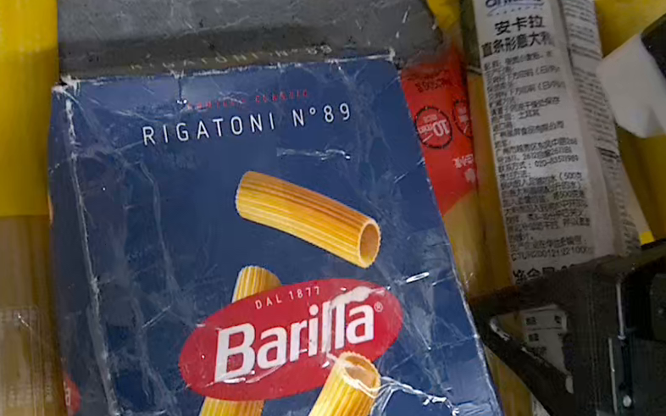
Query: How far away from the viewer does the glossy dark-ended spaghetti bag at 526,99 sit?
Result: ~29.1 cm.
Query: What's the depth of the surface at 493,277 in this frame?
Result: ~28.2 cm.
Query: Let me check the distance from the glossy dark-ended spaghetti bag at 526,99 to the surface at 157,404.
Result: ~21.6 cm.
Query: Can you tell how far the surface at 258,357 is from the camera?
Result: ~19.8 cm.
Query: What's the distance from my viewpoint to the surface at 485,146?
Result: ~29.3 cm.
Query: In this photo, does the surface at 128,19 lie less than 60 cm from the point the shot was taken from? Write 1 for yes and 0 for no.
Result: 1
